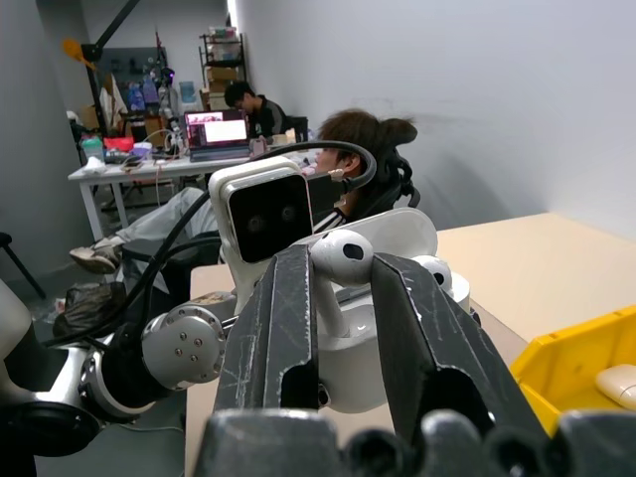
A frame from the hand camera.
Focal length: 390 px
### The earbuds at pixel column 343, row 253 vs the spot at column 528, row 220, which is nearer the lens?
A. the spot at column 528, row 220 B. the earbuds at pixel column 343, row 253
B

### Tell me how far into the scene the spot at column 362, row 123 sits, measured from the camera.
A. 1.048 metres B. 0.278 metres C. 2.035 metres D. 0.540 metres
A

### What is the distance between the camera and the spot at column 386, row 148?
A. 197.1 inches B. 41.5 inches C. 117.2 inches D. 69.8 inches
B

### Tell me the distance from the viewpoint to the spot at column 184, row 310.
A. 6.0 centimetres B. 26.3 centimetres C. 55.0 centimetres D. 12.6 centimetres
B

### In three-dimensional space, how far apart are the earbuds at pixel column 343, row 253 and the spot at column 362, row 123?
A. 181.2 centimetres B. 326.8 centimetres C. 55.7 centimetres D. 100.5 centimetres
D

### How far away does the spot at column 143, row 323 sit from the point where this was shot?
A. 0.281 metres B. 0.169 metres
A

